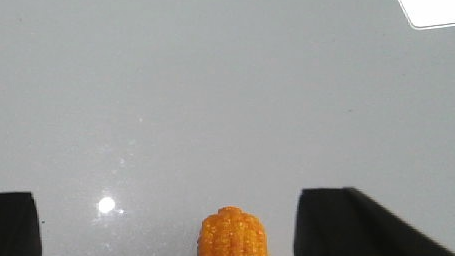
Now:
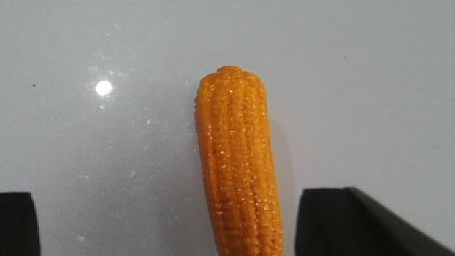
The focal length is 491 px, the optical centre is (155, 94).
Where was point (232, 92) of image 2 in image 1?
[232, 234]
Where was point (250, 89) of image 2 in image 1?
[250, 232]
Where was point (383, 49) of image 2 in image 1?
[373, 192]
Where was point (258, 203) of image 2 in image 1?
out of view
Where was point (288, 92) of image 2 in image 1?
[287, 233]
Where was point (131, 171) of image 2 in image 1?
out of view
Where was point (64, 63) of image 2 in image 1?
[73, 200]
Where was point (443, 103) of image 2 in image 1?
hidden
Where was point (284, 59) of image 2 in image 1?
[281, 199]
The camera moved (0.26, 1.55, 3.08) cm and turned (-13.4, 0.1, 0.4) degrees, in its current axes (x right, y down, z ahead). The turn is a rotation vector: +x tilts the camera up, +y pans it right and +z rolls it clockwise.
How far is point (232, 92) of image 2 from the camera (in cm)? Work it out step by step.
Match in image 1: (232, 234)
Lens distortion: small
Corrected for the turn = (232, 234) rotated by (13.4, -0.1, -0.4) degrees = (229, 115)
Parallax in y = 115 - 92 = 23 px
Pixels from centre = 115 - 94 = 21 px
Depth = (focal length × move down - pixels from centre × move ahead) / parallax = (491 × 1.55 - 21 × 3.08) / 23 = (761.05 - 64.68) / 23 = 696.37 / 23 = 30.3 cm
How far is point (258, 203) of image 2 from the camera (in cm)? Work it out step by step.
Match in image 1: out of view, so can't triangulate
Depth ≈ 27.3 cm
